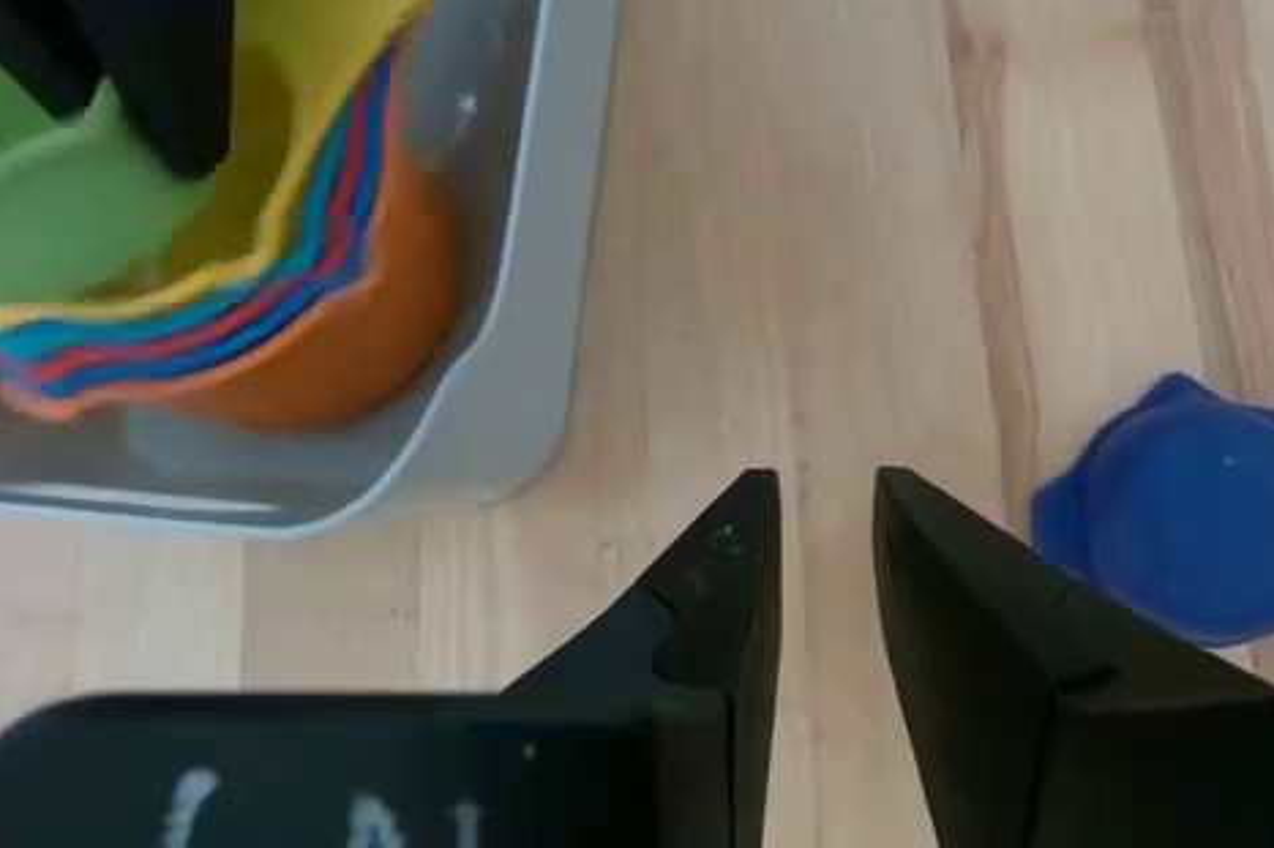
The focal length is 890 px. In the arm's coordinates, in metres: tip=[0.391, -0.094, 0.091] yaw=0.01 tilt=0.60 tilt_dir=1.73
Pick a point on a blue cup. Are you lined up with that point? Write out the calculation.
Blue cup: pixel (1204, 524)
Where the gripper would land if lowered vertically: (837, 551)
Error right in the image ≈ 0.071 m
Error up in the image ≈ 0.003 m
Image right, in the arm's axes = (cos(yaw), sin(yaw)) = (cos(0.01), sin(0.01)) = (1.000, 0.010)
Image up, in the arm's axes = (-sin(yaw), cos(yaw)) = (-0.010, 1.000)
Move = error right × image right + error up × image up = 0.071 × (1.000, 0.010) + 0.003 × (-0.010, 1.000) = (0.071, 0.004) m
Goal = tip + move = (0.391, -0.094) + (0.071, 0.004) = (0.462, -0.090) m
Length of the move = √(0.071² + 0.004²) = 0.071 m
Lined up (within 0.02 m)? 0.071 ≥ 0.02, so no
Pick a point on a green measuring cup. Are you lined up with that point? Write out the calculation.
Green measuring cup: pixel (4, 194)
Where the gripper would land if lowered vertically: (837, 551)
Error right in the image ≈ -0.116 m
Error up in the image ≈ 0.046 m
Image right, in the arm's axes = (cos(yaw), sin(yaw)) = (cos(0.01), sin(0.01)) = (1.000, 0.010)
Image up, in the arm's axes = (-sin(yaw), cos(yaw)) = (-0.010, 1.000)
Move = error right × image right + error up × image up = -0.116 × (1.000, 0.010) + 0.046 × (-0.010, 1.000) = (-0.116, 0.045) m
Goal = tip + move = (0.391, -0.094) + (-0.116, 0.045) = (0.275, -0.049) m
Length of the move = √((-0.116)² + 0.045²) = 0.124 m
Lined up (within 0.02 m)? 0.124 ≥ 0.02, so no
